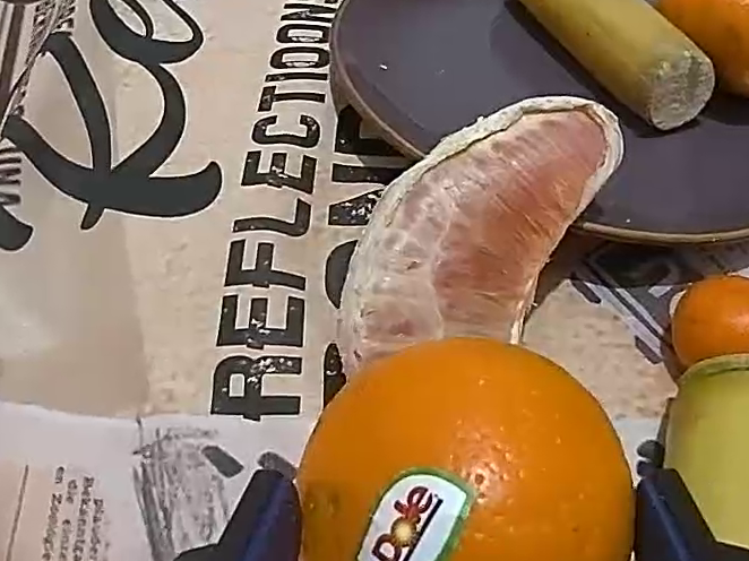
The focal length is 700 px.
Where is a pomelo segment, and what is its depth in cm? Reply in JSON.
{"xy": [487, 234], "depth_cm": 16.7}
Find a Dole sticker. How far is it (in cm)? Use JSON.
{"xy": [412, 532], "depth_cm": 9.9}
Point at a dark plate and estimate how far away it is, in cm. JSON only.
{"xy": [447, 53], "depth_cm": 25.7}
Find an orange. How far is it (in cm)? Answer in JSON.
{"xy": [735, 25], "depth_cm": 23.6}
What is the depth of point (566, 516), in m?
0.102
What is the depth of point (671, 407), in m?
0.168
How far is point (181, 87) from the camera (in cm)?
23.2
